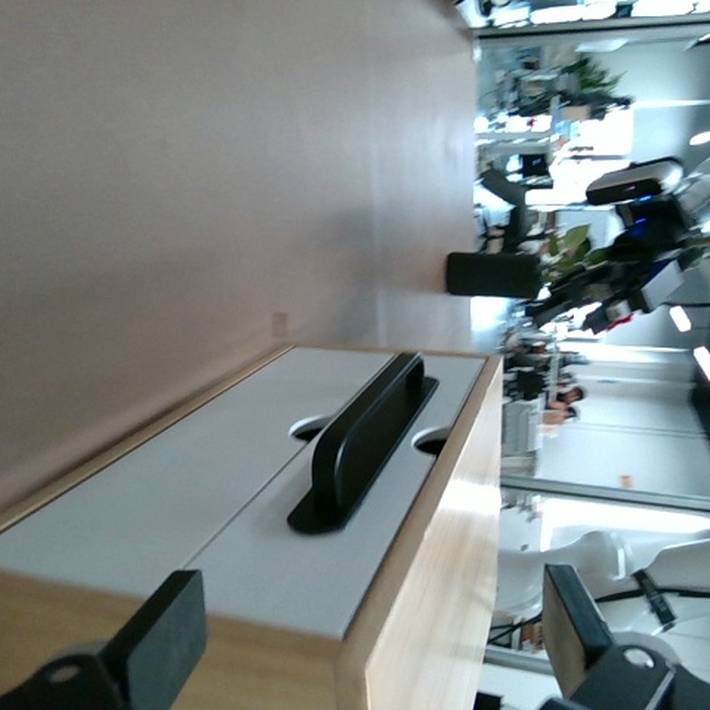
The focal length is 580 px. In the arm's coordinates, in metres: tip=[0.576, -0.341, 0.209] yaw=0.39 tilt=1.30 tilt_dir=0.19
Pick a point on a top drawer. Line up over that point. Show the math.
Top drawer: pixel (253, 482)
Going straight down, the gripper lands: left of the picture
Offset right in the picture ≈ 0.114 m
Offset up in the picture ≈ -0.043 m
Picture right, in the arm's axes = (cos(yaw), sin(yaw)) = (cos(0.39), sin(0.39)) = (0.925, 0.380)
Picture up, in the arm's axes = (-sin(yaw), cos(yaw)) = (-0.380, 0.925)
Move = offset right · picture right + offset up · picture up = 0.114 · (0.925, 0.380) + (-0.043) · (-0.380, 0.925) = (0.122, 0.004) m
New position = tip + move = (0.576, -0.341) + (0.122, 0.004) = (0.698, -0.337) m
Distance to move = √(0.122² + 0.004²) = 0.122 m
Lined up before moving (within 0.02 m)? 0.122 ≥ 0.02, so no
